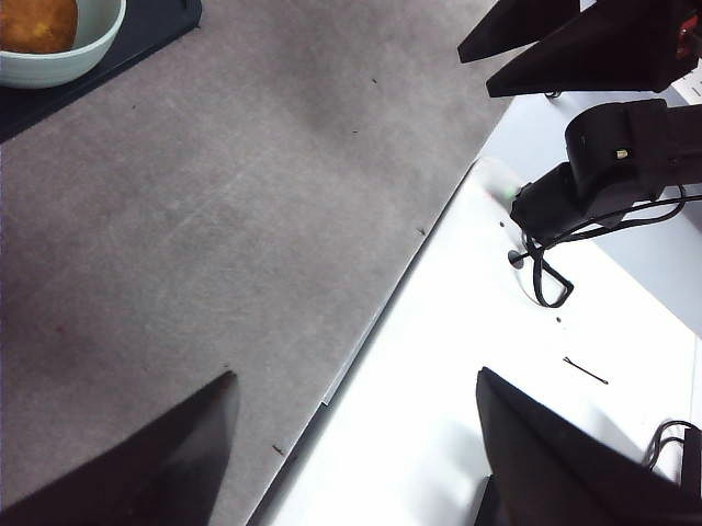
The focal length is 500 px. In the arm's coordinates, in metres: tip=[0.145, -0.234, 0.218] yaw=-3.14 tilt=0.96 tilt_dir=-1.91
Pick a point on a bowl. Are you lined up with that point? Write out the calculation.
Bowl: at (66, 54)
Spot straight below the gripper: (208, 478)
Gap right in the image ≈ -0.124 m
Gap up in the image ≈ 0.210 m
Image right, in the arm's axes = (cos(yaw), sin(yaw)) = (cos(-3.14), sin(-3.14)) = (-1.000, -0.002)
Image up, in the arm's axes = (-sin(yaw), cos(yaw)) = (0.002, -1.000)
Move = gap right × image right + gap up × image up = -0.124 × (-1.000, -0.002) + 0.210 × (0.002, -1.000) = (0.124, -0.210) m
New position = tip + move = (0.145, -0.234) + (0.124, -0.210) = (0.269, -0.444) m
Distance to move = √(0.124² + (-0.210)²) = 0.244 m
Lined up (within 0.02 m)? 0.244 ≥ 0.02, so no
